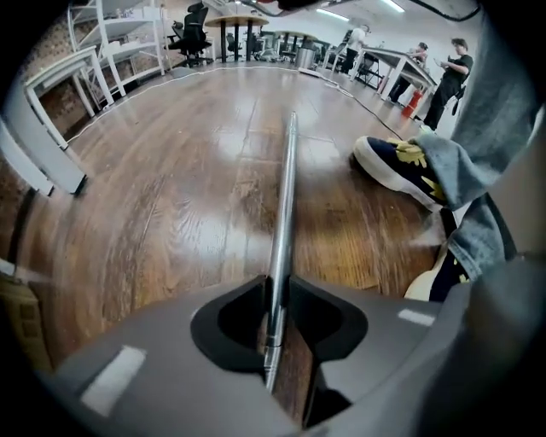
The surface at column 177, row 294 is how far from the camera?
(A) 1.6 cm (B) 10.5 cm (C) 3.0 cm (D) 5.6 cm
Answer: (B)
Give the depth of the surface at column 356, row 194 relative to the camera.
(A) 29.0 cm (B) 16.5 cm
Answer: (B)
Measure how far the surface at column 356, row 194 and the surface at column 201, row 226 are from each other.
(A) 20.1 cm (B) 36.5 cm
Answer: (A)
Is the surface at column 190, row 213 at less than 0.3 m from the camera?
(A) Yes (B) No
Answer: (A)
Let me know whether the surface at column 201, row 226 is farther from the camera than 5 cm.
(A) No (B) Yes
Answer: (B)
